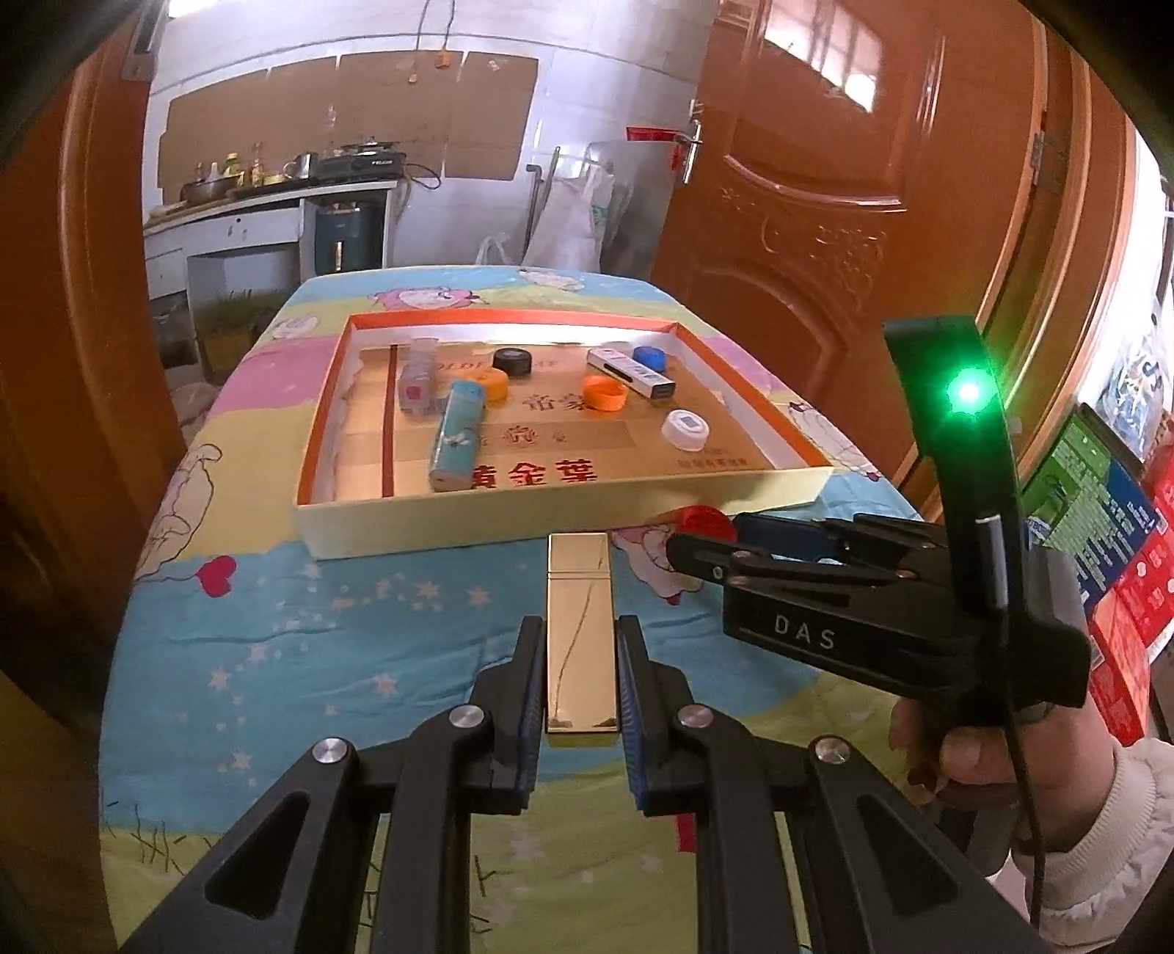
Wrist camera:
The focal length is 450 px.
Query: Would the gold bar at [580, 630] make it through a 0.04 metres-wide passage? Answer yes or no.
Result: Yes.
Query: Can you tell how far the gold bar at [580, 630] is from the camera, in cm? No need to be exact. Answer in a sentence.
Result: The gold bar at [580, 630] lies at roughly 11 centimetres from the camera.
